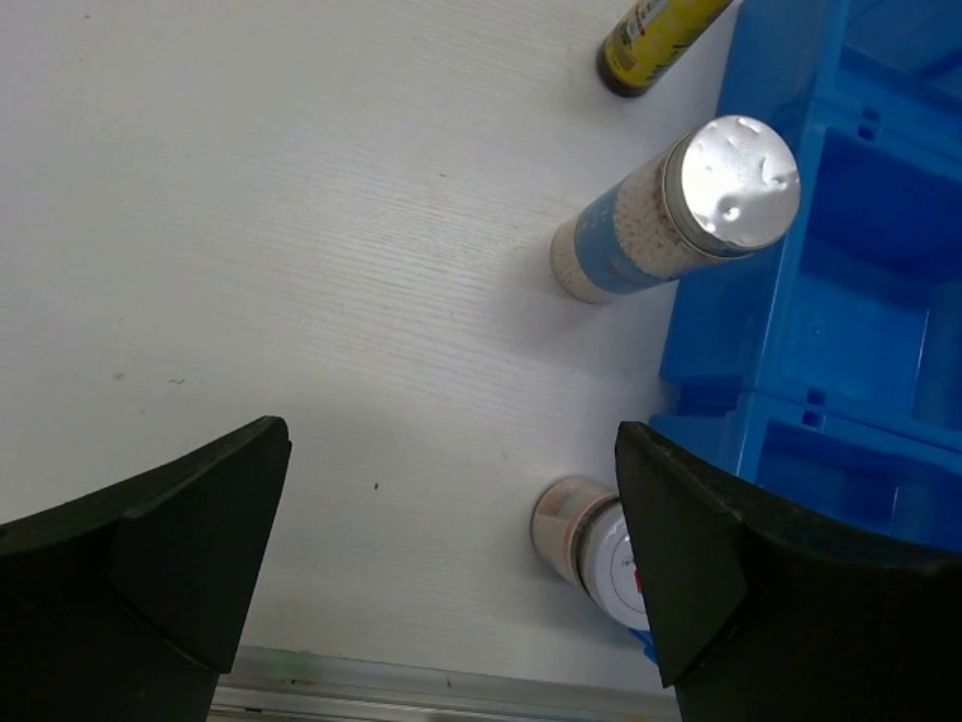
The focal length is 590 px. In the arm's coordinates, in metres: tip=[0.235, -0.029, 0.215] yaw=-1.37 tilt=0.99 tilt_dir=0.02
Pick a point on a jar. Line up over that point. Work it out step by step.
Jar: at (594, 551)
Where the gripper would land: (374, 422)
Offset right in the image ≈ 0.098 m
Offset up in the image ≈ -0.061 m
Image right, in the arm's axes = (cos(yaw), sin(yaw)) = (cos(-1.37), sin(-1.37)) = (0.199, -0.980)
Image up, in the arm's axes = (-sin(yaw), cos(yaw)) = (0.980, 0.199)
Move = offset right · image right + offset up · image up = 0.098 · (0.199, -0.980) + (-0.061) · (0.980, 0.199) = (-0.040, -0.108) m
Goal = tip + move = (0.235, -0.029) + (-0.040, -0.108) = (0.195, -0.137) m
Length of the move = √((-0.040)² + (-0.108)²) = 0.115 m
Already lined up (within 0.02 m)? 0.115 ≥ 0.02, so no
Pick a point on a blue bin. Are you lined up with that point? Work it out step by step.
Blue bin: at (857, 301)
Where the gripper would land: (374, 422)
Offset right in the image ≈ 0.347 m
Offset up in the image ≈ 0.086 m
Image right, in the arm's axes = (cos(yaw), sin(yaw)) = (cos(-1.37), sin(-1.37)) = (0.199, -0.980)
Image up, in the arm's axes = (-sin(yaw), cos(yaw)) = (0.980, 0.199)
Move = offset right · image right + offset up · image up = 0.347 · (0.199, -0.980) + 0.086 · (0.980, 0.199) = (0.153, -0.323) m
Goal = tip + move = (0.235, -0.029) + (0.153, -0.323) = (0.388, -0.352) m
Length of the move = √(0.153² + (-0.323)²) = 0.357 m
Lined up (within 0.02 m)? 0.357 ≥ 0.02, so no
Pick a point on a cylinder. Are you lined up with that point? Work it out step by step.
Cylinder: at (677, 211)
Where the gripper would land: (374, 422)
Offset right in the image ≈ 0.109 m
Offset up in the image ≈ 0.087 m
Image right, in the arm's axes = (cos(yaw), sin(yaw)) = (cos(-1.37), sin(-1.37)) = (0.199, -0.980)
Image up, in the arm's axes = (-sin(yaw), cos(yaw)) = (0.980, 0.199)
Move = offset right · image right + offset up · image up = 0.109 · (0.199, -0.980) + 0.087 · (0.980, 0.199) = (0.107, -0.090) m
Goal = tip + move = (0.235, -0.029) + (0.107, -0.090) = (0.342, -0.119) m
Length of the move = √(0.107² + (-0.090)²) = 0.140 m
Lined up (within 0.02 m)? 0.140 ≥ 0.02, so no
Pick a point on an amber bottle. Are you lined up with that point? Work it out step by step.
Amber bottle: at (654, 32)
Where the gripper would land: (374, 422)
Offset right in the image ≈ 0.149 m
Offset up in the image ≈ 0.222 m
Image right, in the arm's axes = (cos(yaw), sin(yaw)) = (cos(-1.37), sin(-1.37)) = (0.199, -0.980)
Image up, in the arm's axes = (-sin(yaw), cos(yaw)) = (0.980, 0.199)
Move = offset right · image right + offset up · image up = 0.149 · (0.199, -0.980) + 0.222 · (0.980, 0.199) = (0.247, -0.102) m
Goal = tip + move = (0.235, -0.029) + (0.247, -0.102) = (0.482, -0.131) m
Length of the move = √(0.247² + (-0.102)²) = 0.267 m
Lined up (within 0.02 m)? 0.267 ≥ 0.02, so no
